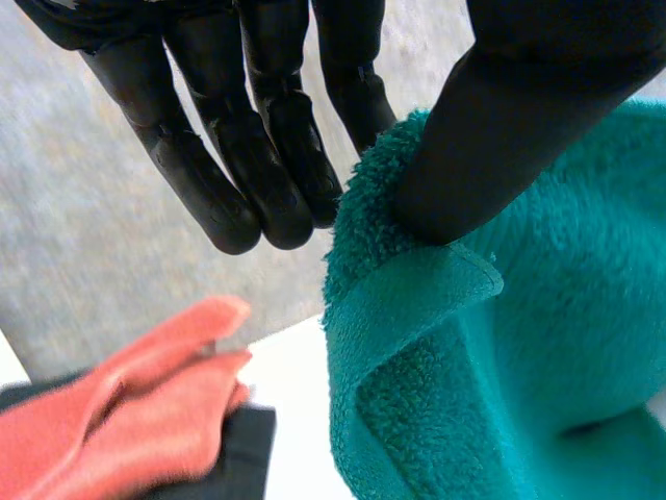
A string stretched from the point at (29, 200) to the orange cloth at pixel (136, 396) would measure 425 mm.
The depth of the orange cloth at pixel (136, 396) is 350 mm.
Relative to the camera, the point at (416, 53) sits at a depth of 735 mm.
The camera is separated from the point at (253, 369) by 615 mm.
The distance between the lens and the point at (51, 53) is 571 mm.
Looking through the camera, the point at (176, 414) is about 344 mm away.
From the viewpoint of this photo, the point at (29, 200) is 598 mm away.
